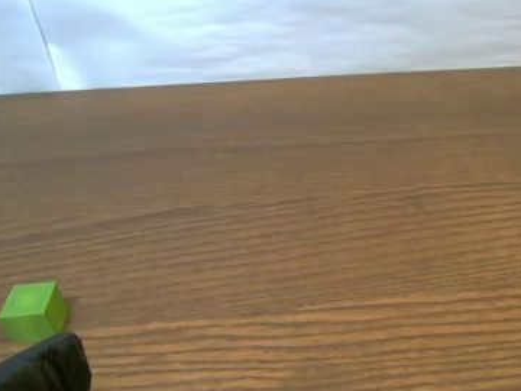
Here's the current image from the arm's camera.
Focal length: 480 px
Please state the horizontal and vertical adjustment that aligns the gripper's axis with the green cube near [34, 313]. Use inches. left 6.9, down 4.5
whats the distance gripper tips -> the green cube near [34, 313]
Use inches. 10.0
